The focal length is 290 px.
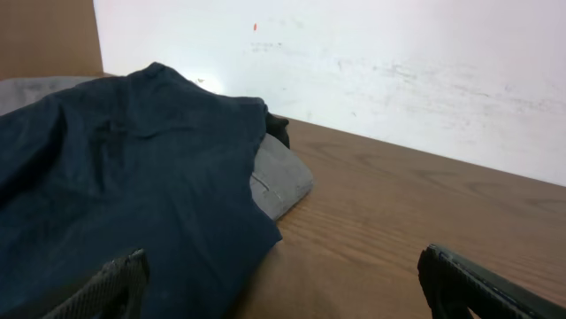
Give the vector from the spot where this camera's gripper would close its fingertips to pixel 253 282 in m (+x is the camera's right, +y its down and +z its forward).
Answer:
(-0.030, 0.083, 0.179)

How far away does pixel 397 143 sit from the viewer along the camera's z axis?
607 mm

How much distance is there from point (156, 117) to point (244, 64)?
263 millimetres

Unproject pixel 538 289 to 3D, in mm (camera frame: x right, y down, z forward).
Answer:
(294, 151, 331)

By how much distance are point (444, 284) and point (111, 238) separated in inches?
9.13

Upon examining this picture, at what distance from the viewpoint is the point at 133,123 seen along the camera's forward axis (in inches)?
14.62

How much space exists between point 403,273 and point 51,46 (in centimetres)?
73.6

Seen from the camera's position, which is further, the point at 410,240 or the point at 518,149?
the point at 518,149

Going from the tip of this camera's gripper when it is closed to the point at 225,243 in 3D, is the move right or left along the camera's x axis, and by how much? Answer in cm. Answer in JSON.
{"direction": "left", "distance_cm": 4.6}

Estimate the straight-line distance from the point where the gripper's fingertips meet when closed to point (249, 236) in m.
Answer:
0.156

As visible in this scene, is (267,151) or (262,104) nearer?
(267,151)

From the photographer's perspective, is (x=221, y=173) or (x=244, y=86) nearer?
(x=221, y=173)

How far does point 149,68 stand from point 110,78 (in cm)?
8.0

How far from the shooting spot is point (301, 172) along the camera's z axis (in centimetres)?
39.8

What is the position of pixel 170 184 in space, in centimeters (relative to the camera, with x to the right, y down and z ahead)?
(-11.1, 2.4, 27.7)

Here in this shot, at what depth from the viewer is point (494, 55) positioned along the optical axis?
0.500 meters

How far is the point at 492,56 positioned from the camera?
19.73 inches

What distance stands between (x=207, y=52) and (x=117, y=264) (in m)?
0.595

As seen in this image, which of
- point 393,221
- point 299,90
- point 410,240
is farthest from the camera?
point 299,90

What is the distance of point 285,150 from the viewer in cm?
42.5

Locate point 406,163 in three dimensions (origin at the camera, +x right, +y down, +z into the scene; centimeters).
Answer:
(22.9, 0.7, 54.3)

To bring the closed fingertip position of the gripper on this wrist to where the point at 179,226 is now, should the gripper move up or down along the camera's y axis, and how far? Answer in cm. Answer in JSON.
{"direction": "down", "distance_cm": 2.1}

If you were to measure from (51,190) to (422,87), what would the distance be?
57.9 cm

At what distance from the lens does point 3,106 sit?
1.164 feet

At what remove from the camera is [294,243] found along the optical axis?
1.065ft

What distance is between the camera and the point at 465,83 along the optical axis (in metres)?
0.529

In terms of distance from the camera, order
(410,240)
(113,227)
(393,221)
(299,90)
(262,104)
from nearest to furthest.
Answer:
(113,227) < (410,240) < (393,221) < (262,104) < (299,90)
